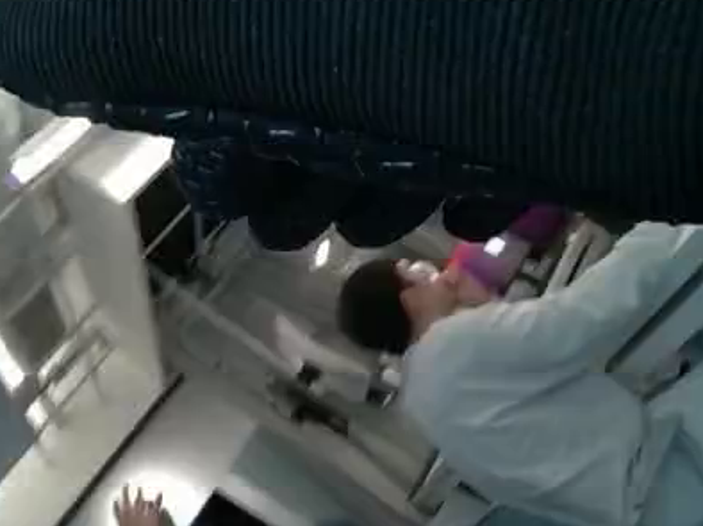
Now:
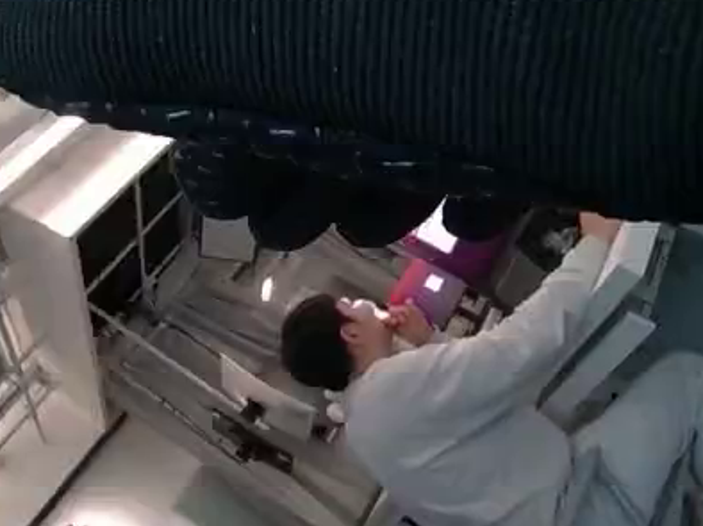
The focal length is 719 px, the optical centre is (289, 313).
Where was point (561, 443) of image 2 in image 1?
[633, 408]
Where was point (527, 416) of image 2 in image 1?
[595, 380]
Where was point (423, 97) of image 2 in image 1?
on the gripper
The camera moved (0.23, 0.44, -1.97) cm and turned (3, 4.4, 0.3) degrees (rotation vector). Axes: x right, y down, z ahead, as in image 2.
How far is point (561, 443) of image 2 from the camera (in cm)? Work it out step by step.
In image 1: (633, 408)
Lens distortion: small
With the camera's turn undone = (633, 408) rotated by (-3, -4.4, -0.3) degrees = (570, 441)
Shift in x = 570 - 561 = 9 px, too small to triangulate
Depth ~ 114.0 cm
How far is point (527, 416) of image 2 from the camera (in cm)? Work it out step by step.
In image 1: (595, 380)
Lens distortion: small
With the camera's turn undone = (595, 380) rotated by (-3, -4.4, -0.3) degrees = (534, 414)
Shift in x = 534 - 527 = 7 px, too small to triangulate
Depth ~ 111.3 cm
